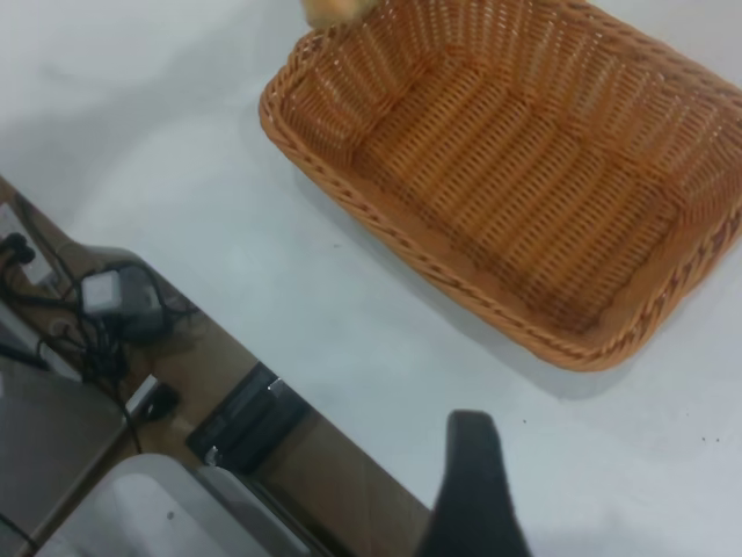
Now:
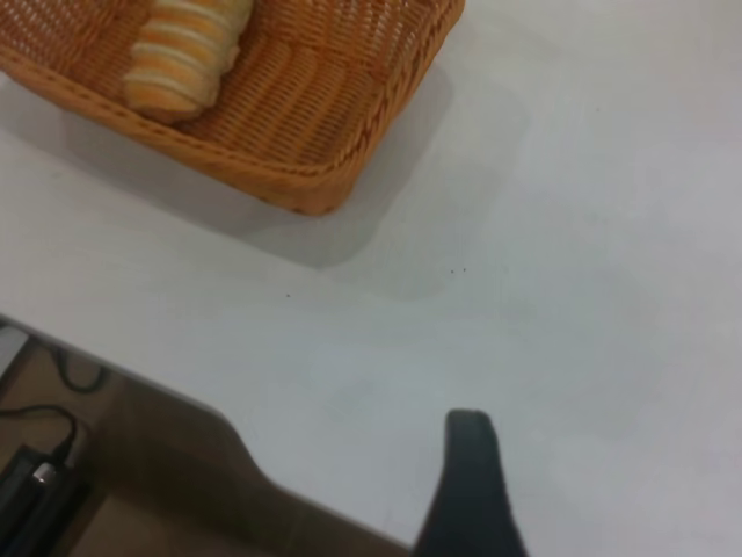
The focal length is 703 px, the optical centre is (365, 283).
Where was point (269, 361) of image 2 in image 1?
hidden
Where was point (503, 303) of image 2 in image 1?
out of view
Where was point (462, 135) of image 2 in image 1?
out of view
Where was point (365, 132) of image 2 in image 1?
[644, 317]
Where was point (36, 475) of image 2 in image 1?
[270, 388]
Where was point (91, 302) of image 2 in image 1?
[347, 380]
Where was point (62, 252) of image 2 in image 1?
[330, 325]
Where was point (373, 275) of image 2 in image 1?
[616, 419]
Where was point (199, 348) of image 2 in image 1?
[434, 452]
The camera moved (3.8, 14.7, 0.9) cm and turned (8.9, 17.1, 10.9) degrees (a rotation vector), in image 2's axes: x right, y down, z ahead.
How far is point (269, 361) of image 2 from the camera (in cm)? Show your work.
Match in image 1: hidden, so can't triangulate
Estimated depth ≈ 43.6 cm
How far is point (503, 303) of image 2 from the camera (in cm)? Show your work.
Match in image 1: out of view, so can't triangulate
Estimated depth ≈ 45.8 cm
